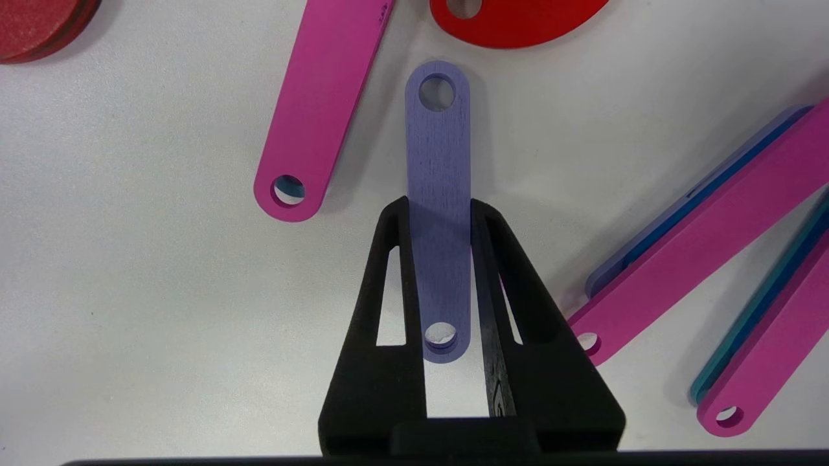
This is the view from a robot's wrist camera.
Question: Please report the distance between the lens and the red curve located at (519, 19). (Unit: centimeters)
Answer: 11.0 centimeters

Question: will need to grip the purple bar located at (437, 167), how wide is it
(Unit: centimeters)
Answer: 1.7 centimeters

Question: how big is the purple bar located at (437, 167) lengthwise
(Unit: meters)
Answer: 0.088 meters

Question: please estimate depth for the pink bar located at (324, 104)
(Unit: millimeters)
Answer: 111 millimeters

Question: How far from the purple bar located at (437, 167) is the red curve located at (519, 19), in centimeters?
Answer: 4.5 centimeters

